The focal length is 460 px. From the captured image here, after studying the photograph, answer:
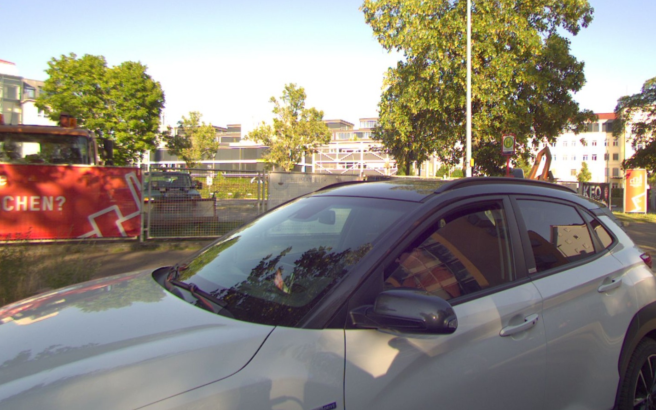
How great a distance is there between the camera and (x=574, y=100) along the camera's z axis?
15890 millimetres

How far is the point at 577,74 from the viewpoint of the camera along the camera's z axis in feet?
47.7

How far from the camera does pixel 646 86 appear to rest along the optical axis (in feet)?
121

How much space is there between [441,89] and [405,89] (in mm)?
1490

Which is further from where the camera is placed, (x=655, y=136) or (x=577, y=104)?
(x=655, y=136)

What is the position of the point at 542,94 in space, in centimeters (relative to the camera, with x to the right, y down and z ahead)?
(840, -415, 1706)

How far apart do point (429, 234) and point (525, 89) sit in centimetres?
1718

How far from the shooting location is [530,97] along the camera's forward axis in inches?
679

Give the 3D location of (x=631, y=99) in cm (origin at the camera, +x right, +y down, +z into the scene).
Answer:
(2599, -867, 3674)

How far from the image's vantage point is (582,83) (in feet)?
47.8

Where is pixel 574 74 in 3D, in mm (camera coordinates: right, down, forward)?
(8269, -4186, 14500)

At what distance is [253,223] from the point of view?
2.60 meters

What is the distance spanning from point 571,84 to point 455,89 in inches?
155

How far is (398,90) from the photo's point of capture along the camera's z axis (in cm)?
1752

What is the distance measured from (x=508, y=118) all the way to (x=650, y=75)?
32.6 m

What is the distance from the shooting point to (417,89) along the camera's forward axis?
15.8 meters

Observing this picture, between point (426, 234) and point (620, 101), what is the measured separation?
140ft

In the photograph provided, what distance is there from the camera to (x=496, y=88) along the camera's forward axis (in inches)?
588

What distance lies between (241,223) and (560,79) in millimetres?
15557
